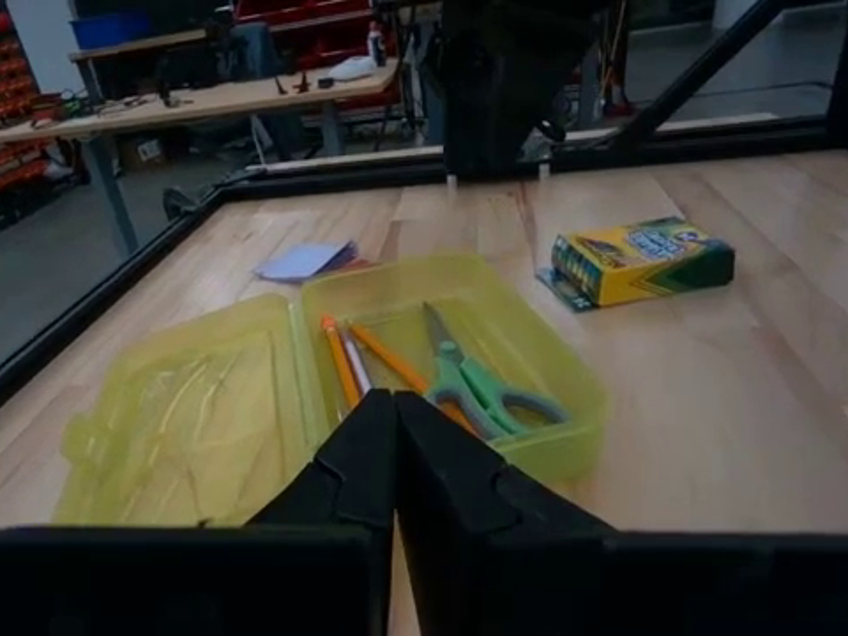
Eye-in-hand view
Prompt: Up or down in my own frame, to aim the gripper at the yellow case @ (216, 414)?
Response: down

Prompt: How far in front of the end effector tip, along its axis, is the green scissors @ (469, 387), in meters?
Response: approx. 0.20 m

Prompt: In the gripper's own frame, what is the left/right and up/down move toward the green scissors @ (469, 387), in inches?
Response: right 2 in, down 4 in

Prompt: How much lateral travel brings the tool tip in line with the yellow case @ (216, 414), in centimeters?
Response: left 10 cm

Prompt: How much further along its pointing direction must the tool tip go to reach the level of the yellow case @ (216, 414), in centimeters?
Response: approx. 23 cm

